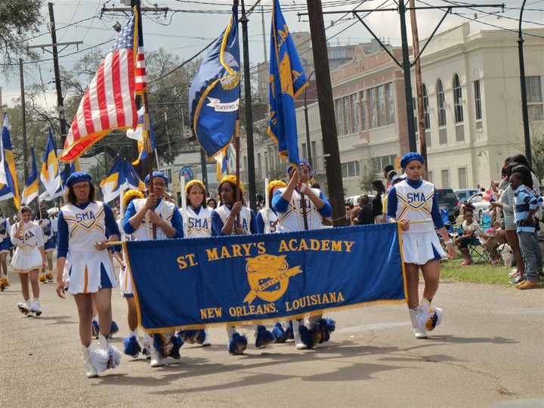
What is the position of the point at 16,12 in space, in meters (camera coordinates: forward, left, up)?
(34.94, 9.41, 7.04)

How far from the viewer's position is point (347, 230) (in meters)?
9.98

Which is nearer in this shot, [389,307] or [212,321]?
[212,321]

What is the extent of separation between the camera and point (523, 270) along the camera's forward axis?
49.9 feet

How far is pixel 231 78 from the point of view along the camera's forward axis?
1062 cm

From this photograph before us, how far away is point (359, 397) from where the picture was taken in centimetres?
722

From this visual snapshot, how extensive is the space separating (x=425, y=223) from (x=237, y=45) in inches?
116

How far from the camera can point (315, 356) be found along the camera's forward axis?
946 cm

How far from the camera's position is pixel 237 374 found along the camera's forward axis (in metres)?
8.77

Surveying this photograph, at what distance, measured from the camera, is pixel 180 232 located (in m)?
10.1

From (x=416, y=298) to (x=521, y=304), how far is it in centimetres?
291

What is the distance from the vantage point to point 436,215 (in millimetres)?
10320

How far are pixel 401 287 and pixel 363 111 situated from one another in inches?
2306

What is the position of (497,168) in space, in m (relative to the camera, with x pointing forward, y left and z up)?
(51.03, -12.12, 1.89)

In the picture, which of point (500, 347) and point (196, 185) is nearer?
point (500, 347)

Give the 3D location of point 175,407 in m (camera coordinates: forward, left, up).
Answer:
(7.40, 0.75, -1.59)

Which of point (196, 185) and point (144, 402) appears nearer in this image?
point (144, 402)

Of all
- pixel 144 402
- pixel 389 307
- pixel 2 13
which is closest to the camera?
pixel 144 402

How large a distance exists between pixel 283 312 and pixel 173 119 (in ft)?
188

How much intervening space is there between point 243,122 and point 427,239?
183 ft

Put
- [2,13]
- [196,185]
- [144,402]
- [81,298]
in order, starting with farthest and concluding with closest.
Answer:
[2,13] > [196,185] > [81,298] > [144,402]

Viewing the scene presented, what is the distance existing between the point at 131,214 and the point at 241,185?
131 cm

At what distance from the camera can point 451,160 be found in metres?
55.3
